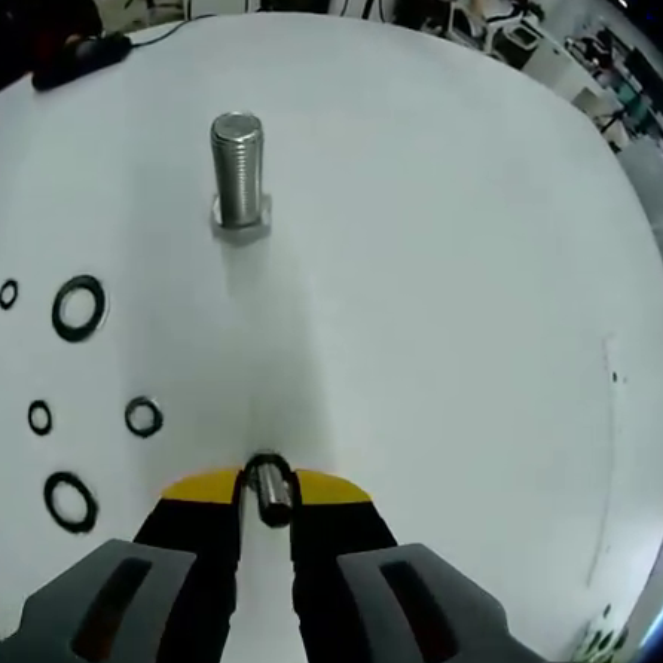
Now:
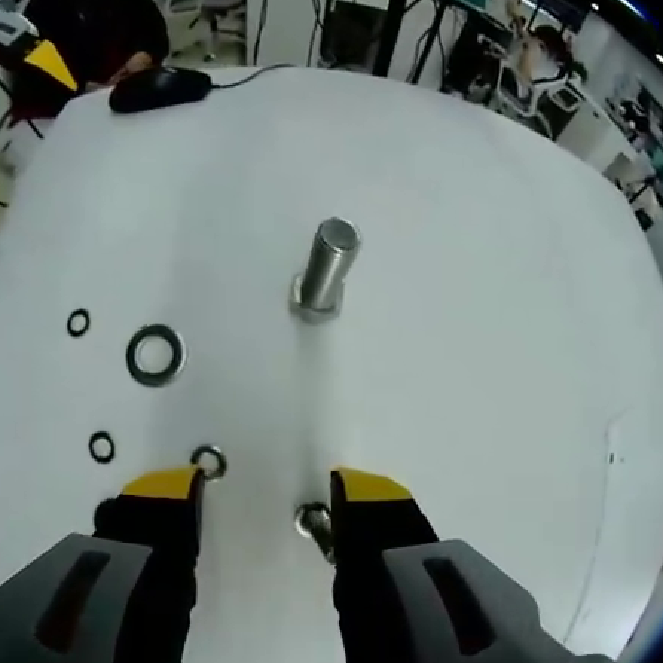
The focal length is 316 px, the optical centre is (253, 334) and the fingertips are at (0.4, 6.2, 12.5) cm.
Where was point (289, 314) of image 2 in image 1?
[212, 239]
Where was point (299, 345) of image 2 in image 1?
[228, 272]
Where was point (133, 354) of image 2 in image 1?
[58, 312]
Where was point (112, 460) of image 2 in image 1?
[50, 429]
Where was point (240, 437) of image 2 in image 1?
[174, 384]
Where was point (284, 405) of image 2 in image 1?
[218, 340]
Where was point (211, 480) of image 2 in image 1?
[147, 437]
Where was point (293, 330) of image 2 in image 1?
[219, 256]
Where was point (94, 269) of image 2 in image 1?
[21, 238]
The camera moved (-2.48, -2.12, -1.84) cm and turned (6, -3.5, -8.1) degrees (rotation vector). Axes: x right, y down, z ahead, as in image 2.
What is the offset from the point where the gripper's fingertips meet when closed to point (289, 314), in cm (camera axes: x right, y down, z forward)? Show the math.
Same point in image 1: (212, 239)
Lens distortion: small
With the camera's turn undone = (212, 239) rotated by (-6, 3.5, 8.1) degrees = (243, 271)
Disparity in x = 243 − 289 = -46 px
Pixels from centre = 243 − 253 = -10 px
Depth = (focal length × move right − pixels from centre × move ahead) ÷ disparity = (316 × (-2.48) − (-10) × (-1.84)) ÷ (-46) = (-783.68 − 18.4) ÷ (-46) = -802.08 ÷ (-46) = 17.4 cm
Right of the camera = (x − centre x) × depth ÷ focal length = (289 − 253) × 17.4 ÷ 316 = 2.0 cm
Down from the camera = (y − centre y) × depth ÷ focal length = (314 − 334) × 17.4 ÷ 316 = -1.1 cm
Offset = (right, down, depth) − fingertips = (2.0, -1.1, 17.4) − (0.4, 6.2, 12.5) = (1.6, -7.3, 4.9) cm
If I closed now, would that point be between the fingertips? no
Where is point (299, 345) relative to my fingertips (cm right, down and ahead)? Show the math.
Same point in image 1: (228, 272)
Lens distortion: small
With the camera's turn undone = (228, 272) rotated by (-6, 3.5, 8.1) degrees = (254, 304)
Disparity in x = 254 − 299 = -45 px
Pixels from centre = 254 − 253 = 1 px
Depth = (focal length × move right − pixels from centre × move ahead) ÷ disparity = (316 × (-2.48) − 1 × (-1.84)) ÷ (-45) = (-783.68 − (-1.84)) ÷ (-45) = -781.84 ÷ (-45) = 17.4 cm
Right of the camera = (x − centre x) × depth ÷ focal length = (299 − 253) × 17.4 ÷ 316 = 2.5 cm
Down from the camera = (y − centre y) × depth ÷ focal length = (345 − 334) × 17.4 ÷ 316 = 0.6 cm
Offset = (right, down, depth) − fingertips = (2.5, 0.6, 17.4) − (0.4, 6.2, 12.5) = (2.1, -5.6, 4.9) cm
If I closed now, would that point be between the fingertips? no
